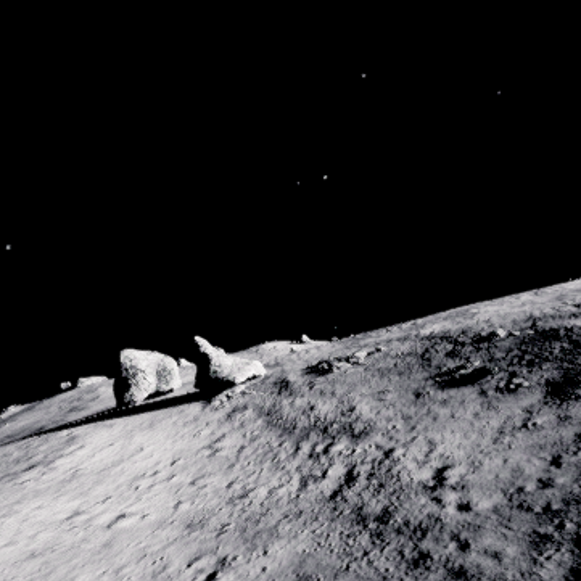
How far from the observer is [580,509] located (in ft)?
45.0

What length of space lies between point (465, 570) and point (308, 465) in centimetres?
1539

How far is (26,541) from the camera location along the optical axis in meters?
21.9

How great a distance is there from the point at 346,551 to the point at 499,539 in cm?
445

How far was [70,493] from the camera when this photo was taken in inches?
1129

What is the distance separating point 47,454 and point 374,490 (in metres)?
29.2

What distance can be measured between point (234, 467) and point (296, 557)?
45.7ft

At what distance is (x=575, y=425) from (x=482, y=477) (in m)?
5.14

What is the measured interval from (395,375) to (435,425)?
39.4 ft

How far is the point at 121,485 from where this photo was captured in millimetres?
28947

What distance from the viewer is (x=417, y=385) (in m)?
35.6

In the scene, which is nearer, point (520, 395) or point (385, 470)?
point (385, 470)

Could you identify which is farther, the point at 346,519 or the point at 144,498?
the point at 144,498

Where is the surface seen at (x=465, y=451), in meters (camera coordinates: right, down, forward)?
(7.50, 7.12, 22.39)

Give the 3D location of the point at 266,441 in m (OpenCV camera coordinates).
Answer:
(-1.64, 9.98, 32.53)

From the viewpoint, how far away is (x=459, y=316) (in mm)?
56247

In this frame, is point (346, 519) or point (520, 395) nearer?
point (346, 519)

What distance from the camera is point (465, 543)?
45.0 ft

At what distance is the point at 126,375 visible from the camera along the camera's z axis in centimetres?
5629

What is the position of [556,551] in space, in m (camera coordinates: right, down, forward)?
(5.99, 6.01, 11.75)

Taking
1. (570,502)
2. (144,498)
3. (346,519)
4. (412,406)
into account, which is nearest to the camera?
(570,502)

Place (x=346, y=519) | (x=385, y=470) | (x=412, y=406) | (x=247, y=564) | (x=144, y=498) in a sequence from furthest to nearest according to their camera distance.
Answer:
1. (x=412, y=406)
2. (x=144, y=498)
3. (x=385, y=470)
4. (x=346, y=519)
5. (x=247, y=564)

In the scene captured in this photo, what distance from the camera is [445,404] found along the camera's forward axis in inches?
1195
